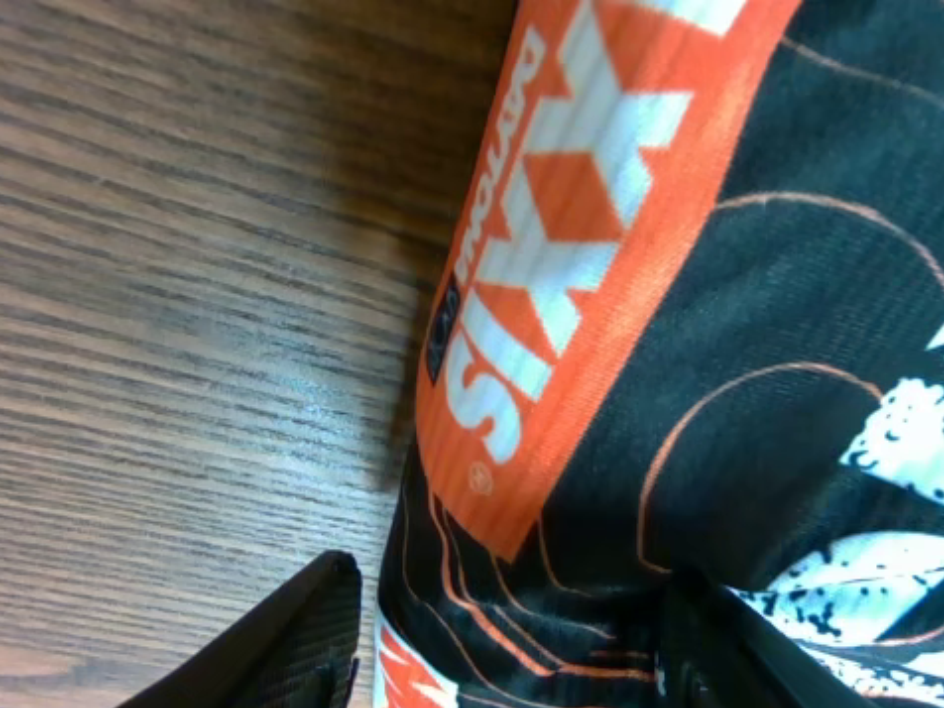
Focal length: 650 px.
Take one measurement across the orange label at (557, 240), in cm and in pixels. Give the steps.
Real size ≈ 2.4 cm
Opposite edges: (467, 203), (667, 286)
Apparent size = sqrt((667 - 467)^2 + (286 - 203)^2) = 217 px
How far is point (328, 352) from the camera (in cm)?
9.3
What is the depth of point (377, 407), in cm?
9.9
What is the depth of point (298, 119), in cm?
7.7
